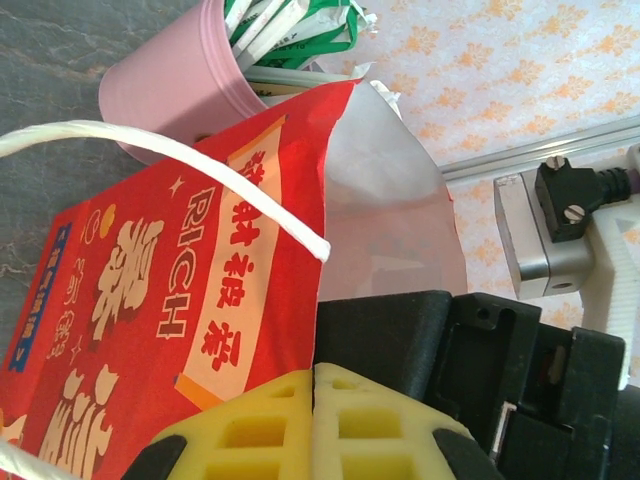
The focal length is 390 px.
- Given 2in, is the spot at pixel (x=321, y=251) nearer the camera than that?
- no
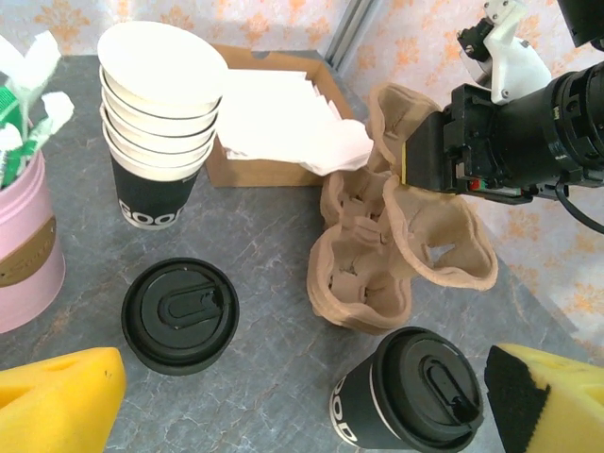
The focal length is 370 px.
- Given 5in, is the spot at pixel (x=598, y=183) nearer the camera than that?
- no
